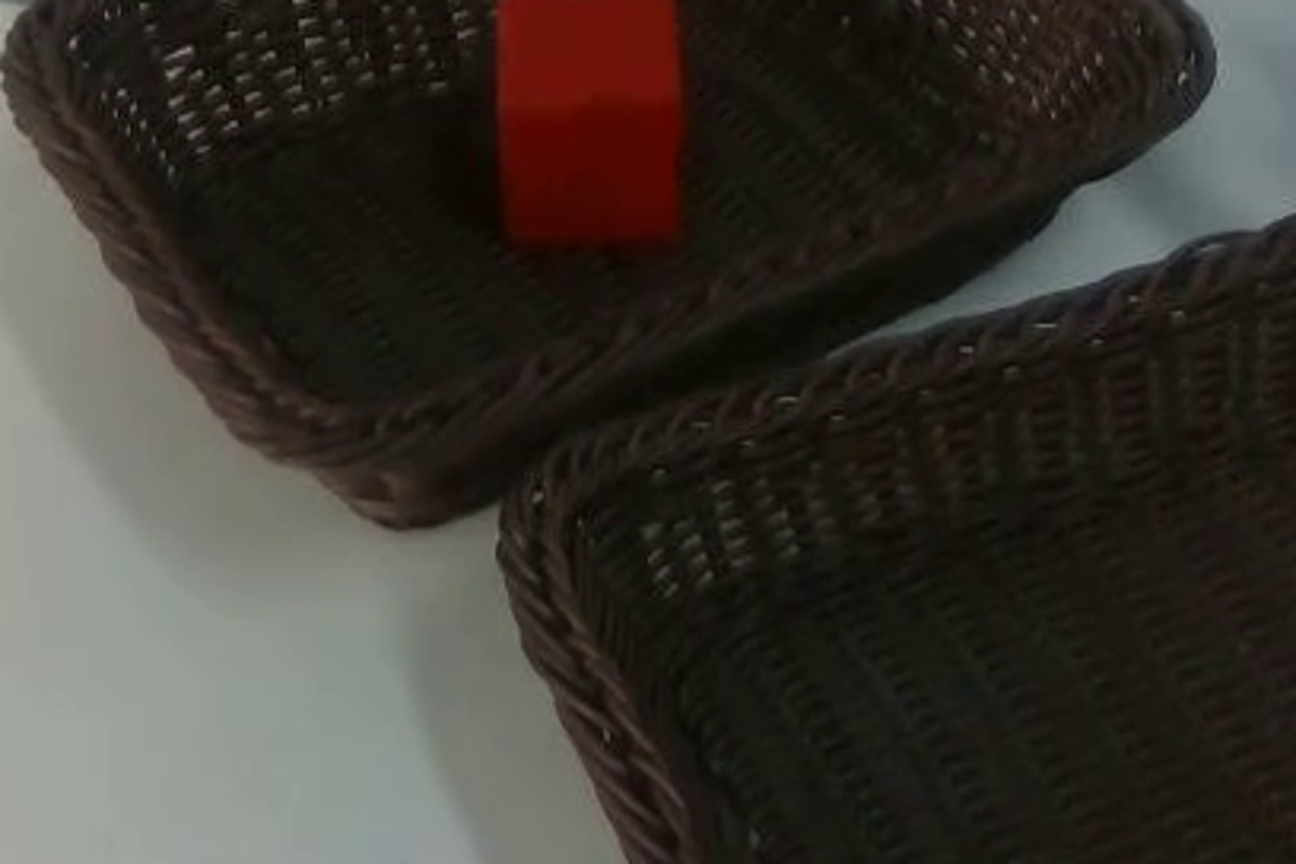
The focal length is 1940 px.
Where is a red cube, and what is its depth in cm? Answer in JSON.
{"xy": [589, 106], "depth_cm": 51.0}
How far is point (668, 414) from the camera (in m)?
0.46
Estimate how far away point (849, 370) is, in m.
0.47
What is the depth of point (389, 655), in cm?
49.6
